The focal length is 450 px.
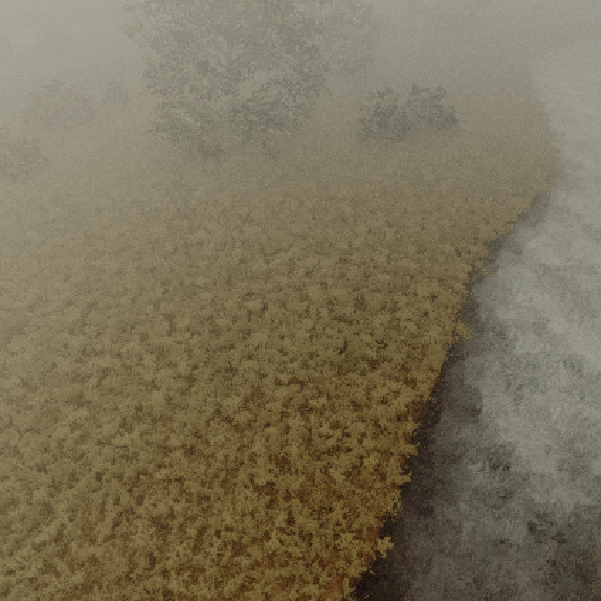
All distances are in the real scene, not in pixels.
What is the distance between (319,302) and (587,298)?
454 inches

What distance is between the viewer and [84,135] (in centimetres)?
3254

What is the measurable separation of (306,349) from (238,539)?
6098 mm

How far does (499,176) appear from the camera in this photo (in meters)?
24.6

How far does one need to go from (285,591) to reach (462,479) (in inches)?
216

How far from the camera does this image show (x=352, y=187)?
2530cm

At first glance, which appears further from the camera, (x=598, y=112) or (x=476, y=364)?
(x=598, y=112)

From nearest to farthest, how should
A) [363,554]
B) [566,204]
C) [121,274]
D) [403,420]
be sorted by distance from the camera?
[363,554] < [403,420] < [121,274] < [566,204]

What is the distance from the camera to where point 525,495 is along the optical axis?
13005mm

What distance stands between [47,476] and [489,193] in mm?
22409

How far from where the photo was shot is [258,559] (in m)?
12.3

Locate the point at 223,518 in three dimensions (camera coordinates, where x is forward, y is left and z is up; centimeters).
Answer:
(1321, 192, -561)

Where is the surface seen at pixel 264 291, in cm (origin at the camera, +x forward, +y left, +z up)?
(1890, 138, 48)

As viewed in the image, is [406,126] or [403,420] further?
[406,126]

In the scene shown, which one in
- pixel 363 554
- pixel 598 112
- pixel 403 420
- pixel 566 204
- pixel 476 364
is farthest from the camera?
pixel 598 112

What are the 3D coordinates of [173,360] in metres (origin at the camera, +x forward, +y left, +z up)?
(17.29, 4.40, -2.00)

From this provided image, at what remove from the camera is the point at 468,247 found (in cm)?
2095

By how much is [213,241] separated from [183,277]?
8.23ft

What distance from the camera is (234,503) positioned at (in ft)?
44.8

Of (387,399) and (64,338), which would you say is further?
(64,338)
